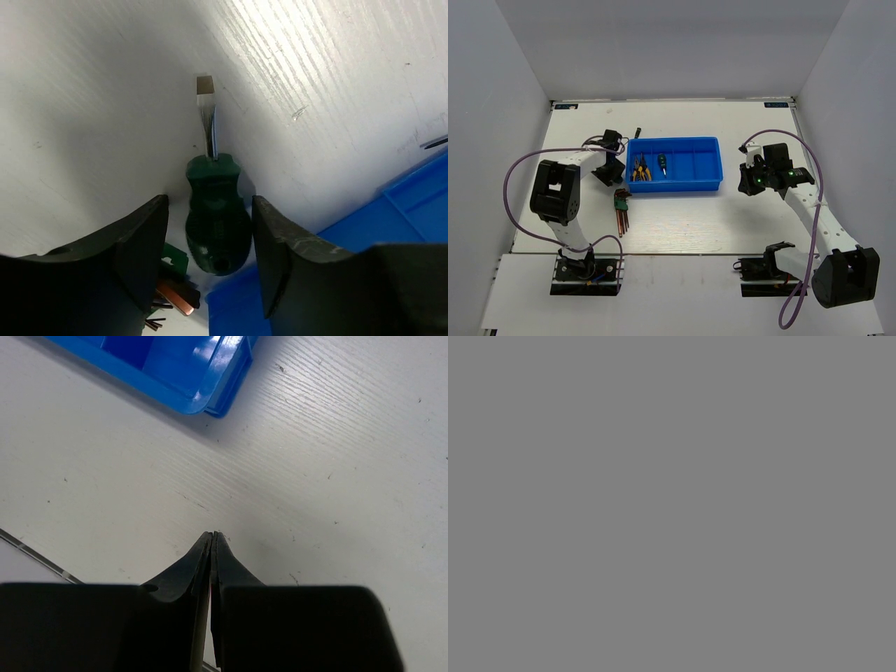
lateral correction for the green-handled screwdriver at (217, 231) (mm) = right: 5
range to the blue tray at (399, 217) from gripper tips (mm) = 102
